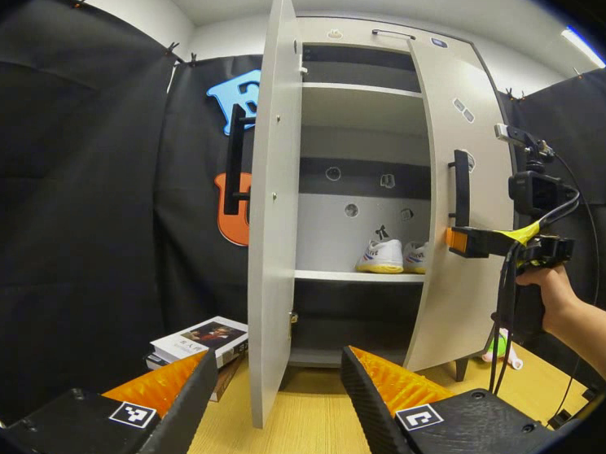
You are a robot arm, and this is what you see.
Prompt: Who's closer to the camera, point (74, 242) or point (310, 405)?
Response: point (310, 405)

Prompt: Which is nearest the camera out of point (412, 365) and point (322, 161)?
Response: point (412, 365)

Prompt: Say which is nearer to the lens: point (467, 104) or the shoe cabinet at (361, 132).
Response: point (467, 104)

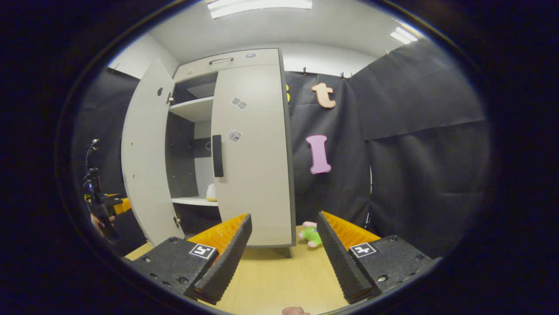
Prompt: Who's closer to the camera, point (398, 162) or the shoe cabinet at (227, 61)?
Response: shoe cabinet at (227, 61)

Prompt: Which is nearest the camera out of point (328, 233) and point (249, 108)?
Response: point (328, 233)

Prompt: Say which is nearer to the lens: point (334, 128) or point (282, 114).
Response: point (282, 114)

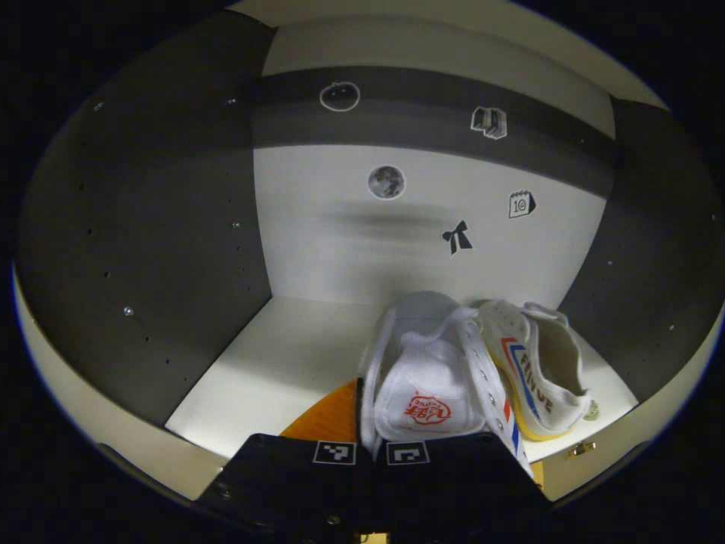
Prompt: Who's closer to the camera, the shelf at (277, 363) or point (559, 289)?
Response: shelf at (277, 363)

Prompt: Say which is nearer to the lens: point (362, 428) or point (565, 161).
Response: point (362, 428)

